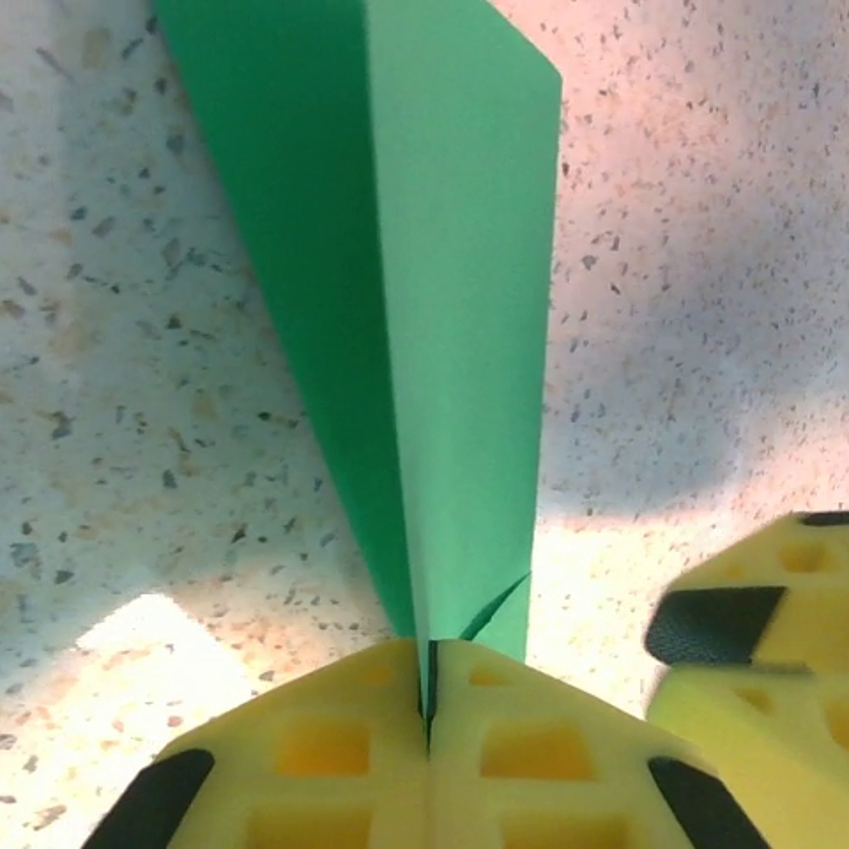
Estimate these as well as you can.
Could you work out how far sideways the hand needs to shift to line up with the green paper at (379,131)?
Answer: 0.009 m left.
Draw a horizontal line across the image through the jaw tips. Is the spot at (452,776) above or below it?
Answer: Below.
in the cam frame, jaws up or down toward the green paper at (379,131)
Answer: Up.
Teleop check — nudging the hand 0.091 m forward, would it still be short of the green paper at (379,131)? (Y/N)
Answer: N.
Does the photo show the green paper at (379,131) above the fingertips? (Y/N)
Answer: Y.
